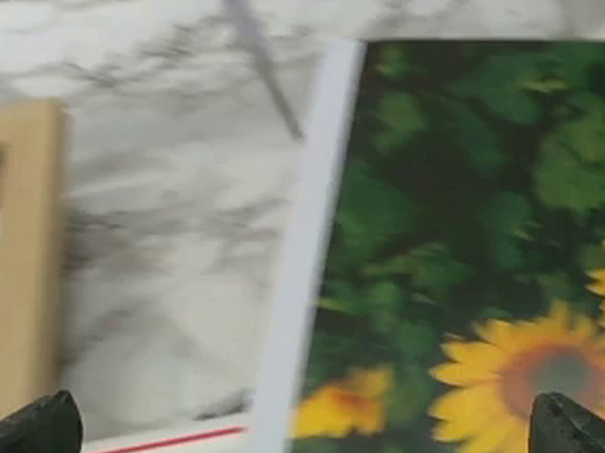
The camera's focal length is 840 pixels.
Prompt: Could you check which is nearer to the camera, pixel (129, 20) or pixel (578, 233)?
A: pixel (129, 20) B: pixel (578, 233)
Response: B

Prompt: what depth is pixel (223, 56) at
A: 47.4 cm B: 76.2 cm C: 122.6 cm
Response: A

Prompt: Depth check: which is nearer the camera, pixel (52, 50) or pixel (497, 385)?
A: pixel (497, 385) B: pixel (52, 50)
Response: A

Prompt: Looking at this photo, what's the depth of pixel (107, 396)?
A: 67.0 cm B: 33.3 cm C: 23.5 cm D: 47.2 cm
Response: B

Prompt: Any idea how far pixel (518, 411) is from pixel (107, 396)?
A: 27.9 cm B: 16.3 cm
Response: B

Prompt: Estimate the distance between the camera and pixel (518, 411).
A: 26.3 cm B: 46.3 cm C: 14.9 cm D: 81.6 cm
Response: A

Prompt: In the actual world, pixel (129, 20) is how far from pixel (497, 385)?
A: 23.2 cm B: 76.9 cm C: 34.6 cm D: 51.6 cm
Response: C

